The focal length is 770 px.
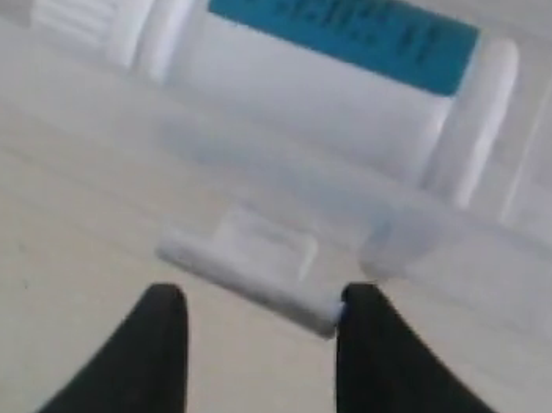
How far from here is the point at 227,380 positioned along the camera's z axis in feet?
0.90

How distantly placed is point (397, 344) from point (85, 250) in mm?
216

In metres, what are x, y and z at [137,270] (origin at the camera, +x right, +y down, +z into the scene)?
(-0.052, 0.024, 0.292)

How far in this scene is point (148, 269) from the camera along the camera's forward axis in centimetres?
29.3

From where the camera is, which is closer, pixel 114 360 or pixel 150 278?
pixel 114 360

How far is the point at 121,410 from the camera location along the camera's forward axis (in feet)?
0.27

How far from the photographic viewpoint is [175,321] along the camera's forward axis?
0.10 m

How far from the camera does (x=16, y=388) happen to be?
27.7 centimetres

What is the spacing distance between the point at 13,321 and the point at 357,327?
0.698 feet

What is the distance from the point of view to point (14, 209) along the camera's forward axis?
302 mm

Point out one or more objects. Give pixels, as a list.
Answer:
- white bottle (274, 52)

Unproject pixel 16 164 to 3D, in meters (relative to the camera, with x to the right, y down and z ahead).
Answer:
(-0.104, -0.017, 0.310)

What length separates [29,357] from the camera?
28.1 cm

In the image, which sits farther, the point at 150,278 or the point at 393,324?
the point at 150,278

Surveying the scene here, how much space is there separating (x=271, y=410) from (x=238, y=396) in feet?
0.04

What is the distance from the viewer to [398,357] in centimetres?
9.5

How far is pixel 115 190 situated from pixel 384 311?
211mm
